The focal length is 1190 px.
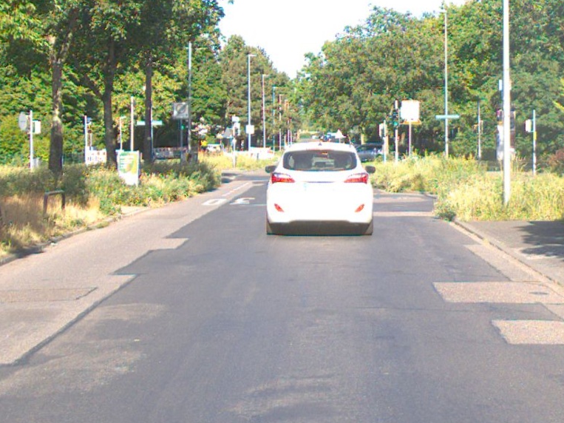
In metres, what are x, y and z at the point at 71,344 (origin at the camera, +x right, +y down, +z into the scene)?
(-1.61, 0.97, 9.42)

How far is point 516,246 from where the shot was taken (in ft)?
57.6

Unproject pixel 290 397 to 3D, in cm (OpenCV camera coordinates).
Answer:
(5, 110, 752)

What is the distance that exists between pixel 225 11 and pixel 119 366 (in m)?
46.5

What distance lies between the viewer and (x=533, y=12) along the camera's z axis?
61.8 m

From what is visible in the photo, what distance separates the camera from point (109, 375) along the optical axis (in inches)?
326

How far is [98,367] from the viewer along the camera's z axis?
8590 millimetres

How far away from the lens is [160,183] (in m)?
37.0

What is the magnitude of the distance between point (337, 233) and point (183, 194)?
16.7m

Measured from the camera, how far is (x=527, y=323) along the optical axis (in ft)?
33.8

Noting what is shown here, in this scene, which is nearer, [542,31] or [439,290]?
[439,290]

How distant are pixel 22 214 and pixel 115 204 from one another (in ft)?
17.6

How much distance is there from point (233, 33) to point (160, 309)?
141 ft

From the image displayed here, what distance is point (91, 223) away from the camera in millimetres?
22827

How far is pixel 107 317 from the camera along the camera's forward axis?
11.0 m

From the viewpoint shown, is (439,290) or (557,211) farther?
(557,211)

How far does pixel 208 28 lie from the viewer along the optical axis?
44.0 meters

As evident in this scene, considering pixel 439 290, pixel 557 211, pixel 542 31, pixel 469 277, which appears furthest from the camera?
pixel 542 31

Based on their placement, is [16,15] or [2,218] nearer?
[2,218]

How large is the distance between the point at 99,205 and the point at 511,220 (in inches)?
348

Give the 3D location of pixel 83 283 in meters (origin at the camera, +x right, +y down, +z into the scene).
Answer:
(-2.21, 0.76, 13.61)

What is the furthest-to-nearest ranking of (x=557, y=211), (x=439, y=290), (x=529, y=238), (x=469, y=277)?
(x=557, y=211) > (x=529, y=238) > (x=469, y=277) > (x=439, y=290)

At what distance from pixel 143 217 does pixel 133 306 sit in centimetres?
1496
